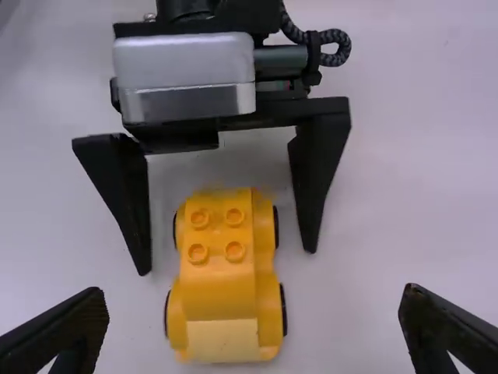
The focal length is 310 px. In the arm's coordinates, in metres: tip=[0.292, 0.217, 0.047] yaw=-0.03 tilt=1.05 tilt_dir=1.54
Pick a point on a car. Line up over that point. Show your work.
Car: pixel (222, 288)
Spot straight below the gripper: (253, 331)
Offset right in the image: about -0.012 m
Offset up in the image: about 0.014 m
Image right, in the arm's axes = (cos(yaw), sin(yaw)) = (cos(-0.03), sin(-0.03)) = (1.000, -0.030)
Image up, in the arm's axes = (-sin(yaw), cos(yaw)) = (0.030, 1.000)
Move = offset right * image right + offset up * image up = -0.012 * (1.000, -0.030) + 0.014 * (0.030, 1.000) = (-0.012, 0.014) m
Goal = tip + move = (0.292, 0.217) + (-0.012, 0.014) = (0.280, 0.231) m
Distance to move = sqrt((-0.012)^2 + 0.014^2) = 0.018 m
Already lined up (within 0.02 m)? 0.018 < 0.02, so yes
